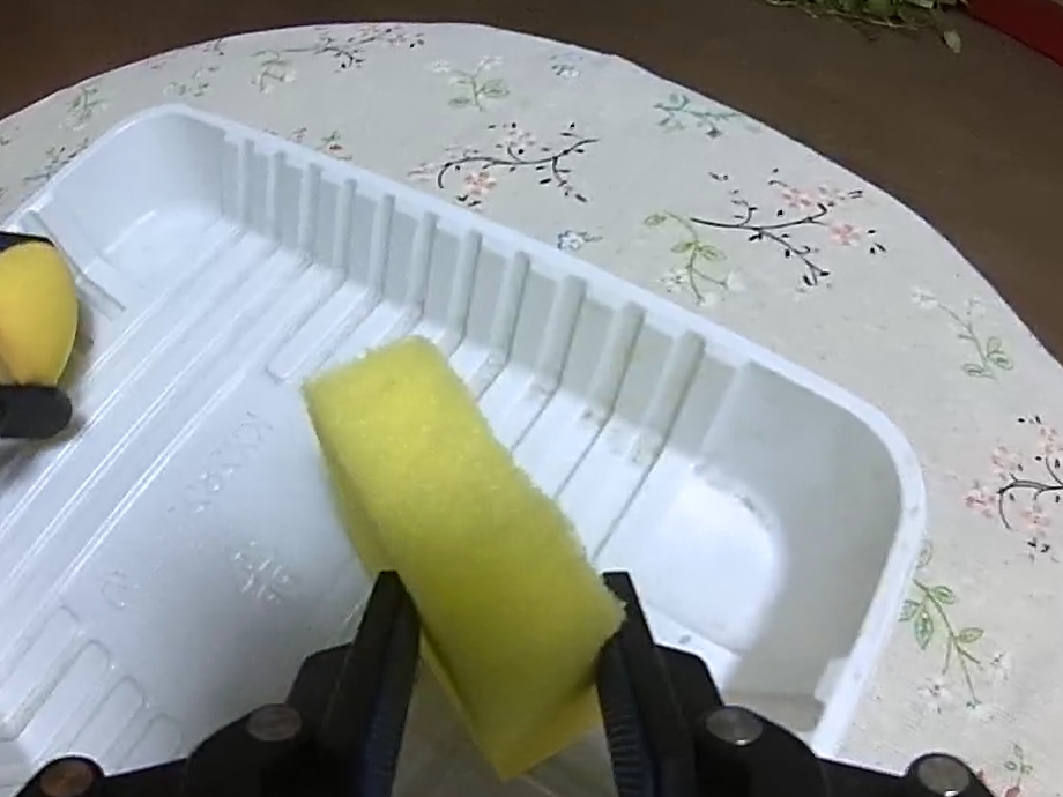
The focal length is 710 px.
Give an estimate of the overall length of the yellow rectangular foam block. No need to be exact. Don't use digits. Seven centimetres.
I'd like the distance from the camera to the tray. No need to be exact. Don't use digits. Fifteen centimetres.
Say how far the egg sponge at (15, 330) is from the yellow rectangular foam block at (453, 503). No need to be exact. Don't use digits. Fourteen centimetres.
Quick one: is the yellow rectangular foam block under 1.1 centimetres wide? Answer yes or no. No.
